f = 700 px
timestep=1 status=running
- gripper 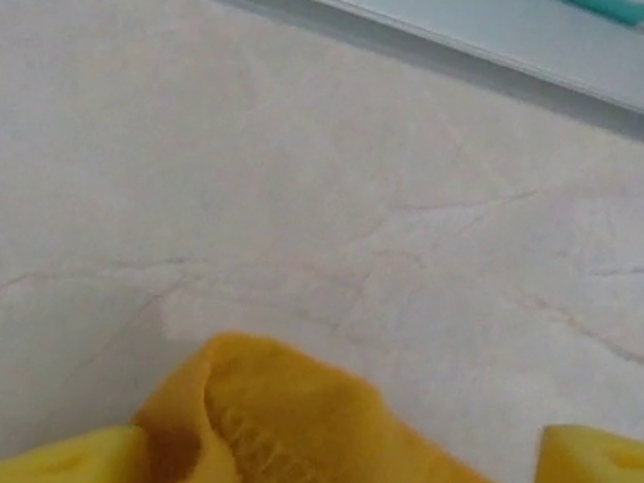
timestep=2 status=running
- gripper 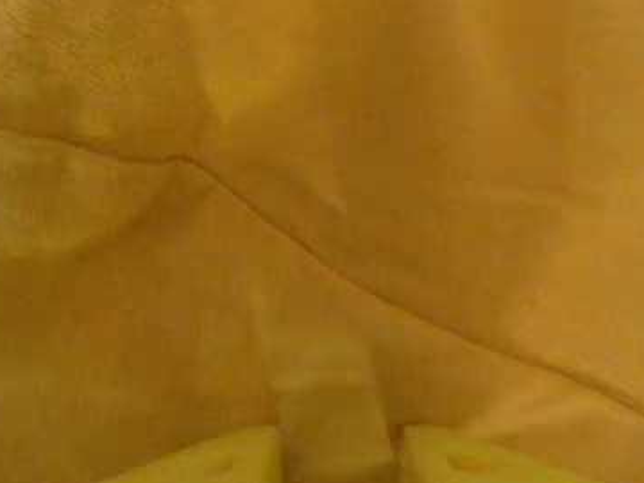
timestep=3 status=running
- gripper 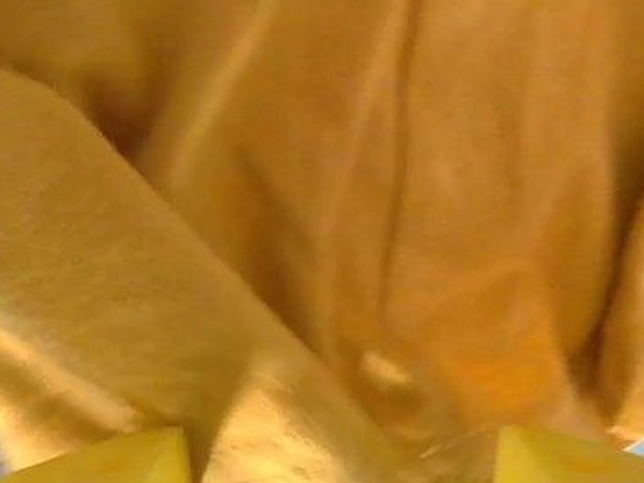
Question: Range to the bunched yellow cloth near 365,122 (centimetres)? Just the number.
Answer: 10.2

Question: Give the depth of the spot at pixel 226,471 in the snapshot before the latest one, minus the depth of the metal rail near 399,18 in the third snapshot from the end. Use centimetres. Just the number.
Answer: -6.2

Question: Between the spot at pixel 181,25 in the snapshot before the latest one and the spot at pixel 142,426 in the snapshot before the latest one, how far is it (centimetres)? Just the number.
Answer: 5.3

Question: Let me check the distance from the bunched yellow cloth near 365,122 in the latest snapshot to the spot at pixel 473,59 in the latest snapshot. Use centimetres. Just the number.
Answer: 2.3

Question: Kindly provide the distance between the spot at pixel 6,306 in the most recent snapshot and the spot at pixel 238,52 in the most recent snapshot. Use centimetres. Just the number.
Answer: 4.2

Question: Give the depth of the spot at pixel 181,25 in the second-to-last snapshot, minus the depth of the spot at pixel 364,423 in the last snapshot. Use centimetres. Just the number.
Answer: -2.3

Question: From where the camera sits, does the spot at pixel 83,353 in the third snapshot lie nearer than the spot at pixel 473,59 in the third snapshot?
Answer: yes

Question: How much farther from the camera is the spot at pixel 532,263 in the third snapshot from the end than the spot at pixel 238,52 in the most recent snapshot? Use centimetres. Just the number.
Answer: 3.9

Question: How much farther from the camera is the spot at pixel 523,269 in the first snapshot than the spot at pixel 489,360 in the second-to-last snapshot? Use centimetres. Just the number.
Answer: 2.4

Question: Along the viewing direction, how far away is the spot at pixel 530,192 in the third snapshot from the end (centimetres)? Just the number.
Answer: 13.1

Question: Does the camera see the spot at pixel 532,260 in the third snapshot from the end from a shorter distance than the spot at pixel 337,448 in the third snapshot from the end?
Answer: no

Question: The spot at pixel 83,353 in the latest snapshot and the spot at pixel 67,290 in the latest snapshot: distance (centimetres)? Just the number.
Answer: 0.8

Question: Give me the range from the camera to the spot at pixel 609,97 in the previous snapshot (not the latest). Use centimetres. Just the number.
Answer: 10.0

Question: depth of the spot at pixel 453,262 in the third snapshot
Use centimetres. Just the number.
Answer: 11.9

